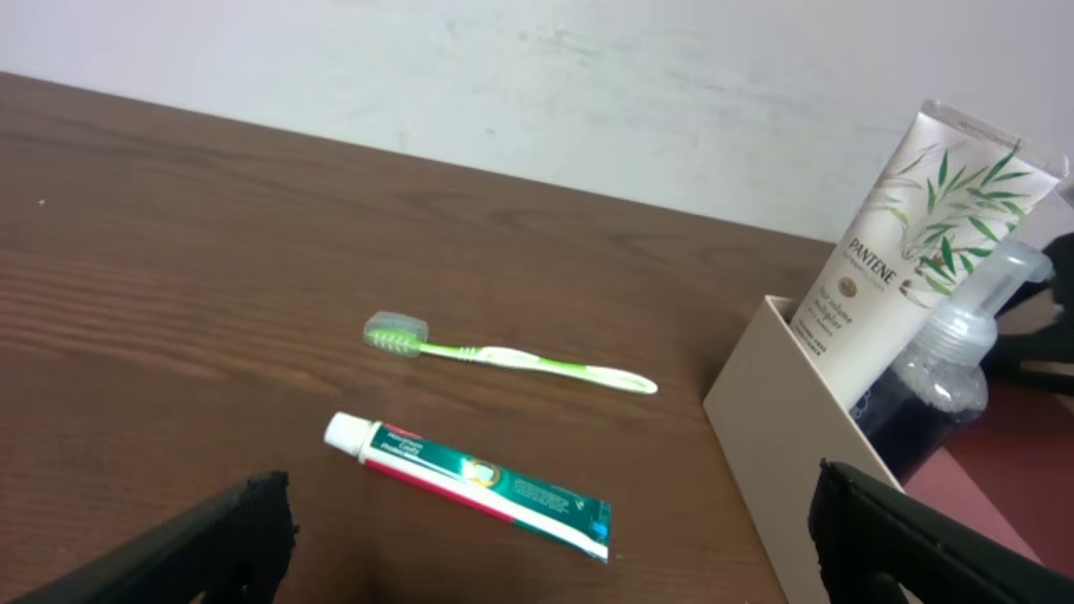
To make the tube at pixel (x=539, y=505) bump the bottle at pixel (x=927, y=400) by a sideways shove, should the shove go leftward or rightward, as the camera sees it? Rightward
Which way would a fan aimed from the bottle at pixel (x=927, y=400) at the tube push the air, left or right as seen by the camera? Left
